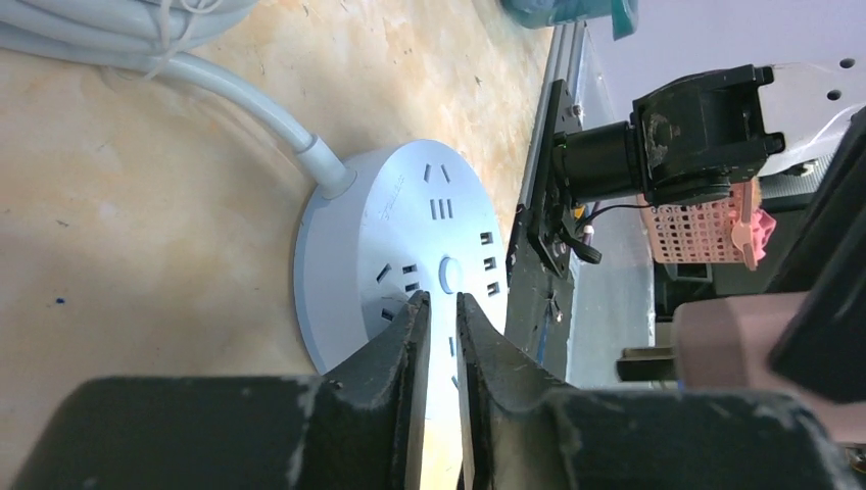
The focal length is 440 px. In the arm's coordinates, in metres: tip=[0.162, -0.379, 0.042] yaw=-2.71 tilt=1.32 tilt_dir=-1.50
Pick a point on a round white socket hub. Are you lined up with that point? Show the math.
Round white socket hub: pixel (398, 239)
Spot straight below the gripper: (360, 309)
Offset right in the image ≈ -0.013 m (measured parallel to the ground, though from here the point appears right of the landing spot)
Offset up in the image ≈ 0.020 m
Image right, in the arm's axes = (cos(yaw), sin(yaw)) = (cos(-2.71), sin(-2.71)) = (-0.908, -0.418)
Image up, in the arm's axes = (-sin(yaw), cos(yaw)) = (0.418, -0.908)
Move = offset right × image right + offset up × image up = -0.013 × (-0.908, -0.418) + 0.020 × (0.418, -0.908) = (0.020, -0.013) m
New position = tip + move = (0.162, -0.379) + (0.020, -0.013) = (0.182, -0.392) m
Length of the move = √(0.020² + (-0.013)²) = 0.024 m
Lined up (within 0.02 m)? 0.024 ≥ 0.02, so no
